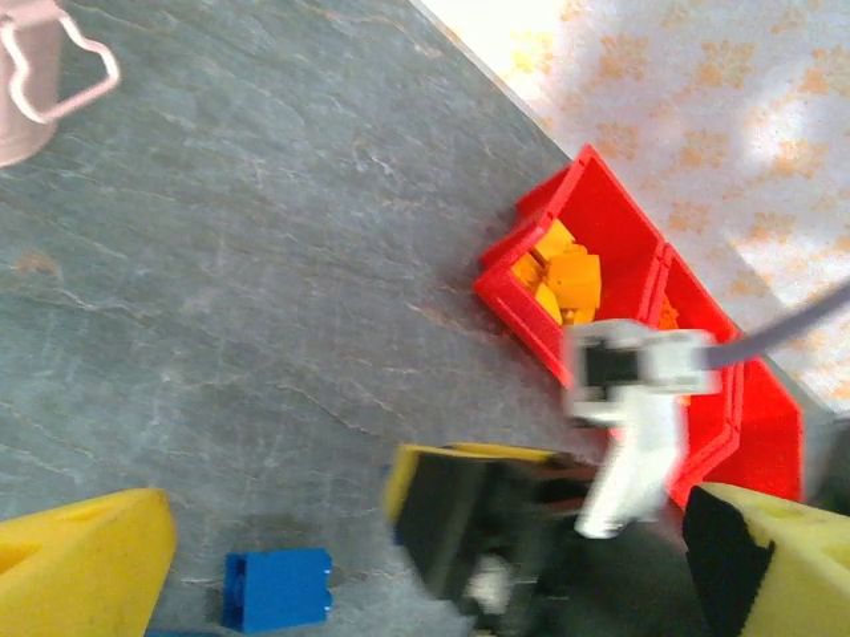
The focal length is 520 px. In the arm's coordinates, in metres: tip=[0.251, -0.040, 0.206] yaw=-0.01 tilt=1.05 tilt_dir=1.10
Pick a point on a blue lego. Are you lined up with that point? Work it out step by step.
Blue lego: pixel (275, 589)
Where the gripper would land if lowered straight down: (166, 544)
Error right in the image: about 0.042 m
Error up in the image: about -0.019 m
Image right, in the arm's axes = (cos(yaw), sin(yaw)) = (cos(-0.01), sin(-0.01)) = (1.000, -0.010)
Image up, in the arm's axes = (-sin(yaw), cos(yaw)) = (0.010, 1.000)
Move = error right * image right + error up * image up = 0.042 * (1.000, -0.010) + (-0.019) * (0.010, 1.000) = (0.042, -0.019) m
Goal = tip + move = (0.251, -0.040) + (0.042, -0.019) = (0.293, -0.059) m
Length of the move = sqrt(0.042^2 + (-0.019)^2) = 0.046 m
Lined up (within 0.02 m)? 0.046 >= 0.02, so no
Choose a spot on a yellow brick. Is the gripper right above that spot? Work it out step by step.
Yellow brick: pixel (545, 297)
Where the gripper would land if lowered straight down: (166, 544)
Error right in the image: about 0.241 m
Error up in the image: about 0.186 m
Image right, in the arm's axes = (cos(yaw), sin(yaw)) = (cos(-0.01), sin(-0.01)) = (1.000, -0.010)
Image up, in the arm's axes = (-sin(yaw), cos(yaw)) = (0.010, 1.000)
Move = error right * image right + error up * image up = 0.241 * (1.000, -0.010) + 0.186 * (0.010, 1.000) = (0.243, 0.184) m
Goal = tip + move = (0.251, -0.040) + (0.243, 0.184) = (0.494, 0.144) m
Length of the move = sqrt(0.243^2 + 0.184^2) = 0.305 m
Lined up (within 0.02 m)? 0.305 >= 0.02, so no
